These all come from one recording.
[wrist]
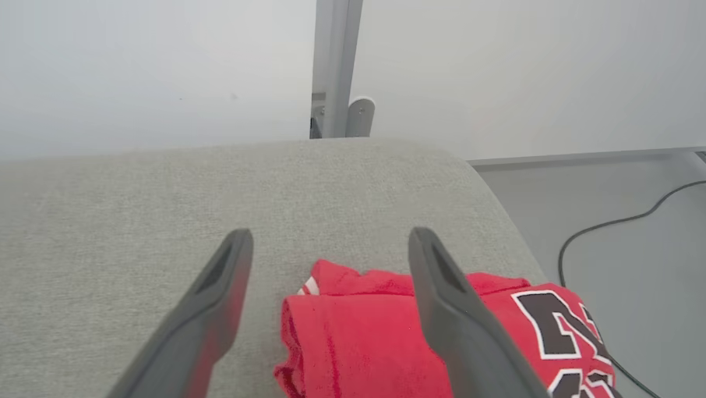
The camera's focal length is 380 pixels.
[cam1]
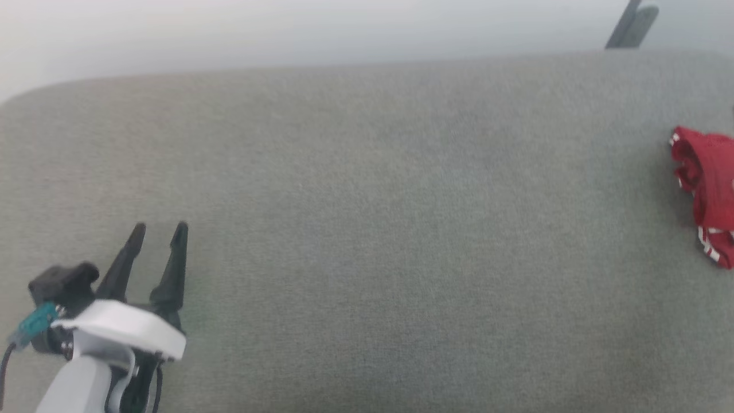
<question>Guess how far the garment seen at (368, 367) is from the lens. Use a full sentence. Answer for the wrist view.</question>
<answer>From the lens, the garment seen at (368, 367) is about 7.9 inches away.</answer>
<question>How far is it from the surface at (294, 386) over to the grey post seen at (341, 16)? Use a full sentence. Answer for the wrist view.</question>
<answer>The real-world distance between the surface at (294, 386) and the grey post seen at (341, 16) is approximately 18.1 inches.</answer>
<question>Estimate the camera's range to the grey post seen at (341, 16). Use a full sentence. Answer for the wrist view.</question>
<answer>The image puts the grey post seen at (341, 16) at a depth of 20.1 inches.</answer>
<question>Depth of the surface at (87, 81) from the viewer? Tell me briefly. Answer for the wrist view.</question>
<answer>The depth of the surface at (87, 81) is 16.2 inches.</answer>
